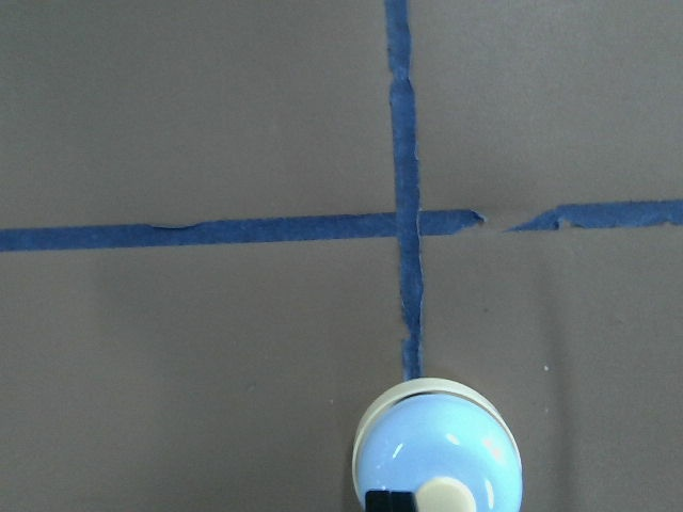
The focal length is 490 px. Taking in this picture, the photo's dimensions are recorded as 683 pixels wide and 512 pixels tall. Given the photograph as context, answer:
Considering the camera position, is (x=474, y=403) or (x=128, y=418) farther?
(x=128, y=418)

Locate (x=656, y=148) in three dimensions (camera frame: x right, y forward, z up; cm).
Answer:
(12.3, 19.3, 4.1)

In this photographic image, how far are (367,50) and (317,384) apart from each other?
0.456 ft

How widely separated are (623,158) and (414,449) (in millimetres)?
138

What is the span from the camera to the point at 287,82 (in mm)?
206

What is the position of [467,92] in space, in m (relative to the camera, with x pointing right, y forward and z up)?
(0.051, 0.199, 0.066)

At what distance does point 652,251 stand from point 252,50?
0.593 ft

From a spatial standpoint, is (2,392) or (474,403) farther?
(2,392)

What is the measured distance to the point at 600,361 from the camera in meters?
0.194

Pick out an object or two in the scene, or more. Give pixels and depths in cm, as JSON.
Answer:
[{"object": "button", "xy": [446, 496], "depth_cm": 15.9}, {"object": "tape cross", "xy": [406, 224], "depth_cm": 20.1}]

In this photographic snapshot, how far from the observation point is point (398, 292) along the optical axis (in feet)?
0.659

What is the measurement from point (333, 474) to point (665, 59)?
21.2 centimetres

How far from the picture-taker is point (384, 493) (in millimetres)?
158

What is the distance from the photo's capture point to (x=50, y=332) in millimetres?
214

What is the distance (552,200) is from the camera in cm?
19.6

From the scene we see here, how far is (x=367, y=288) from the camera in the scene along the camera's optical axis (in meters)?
0.202

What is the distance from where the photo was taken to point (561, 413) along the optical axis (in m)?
0.195
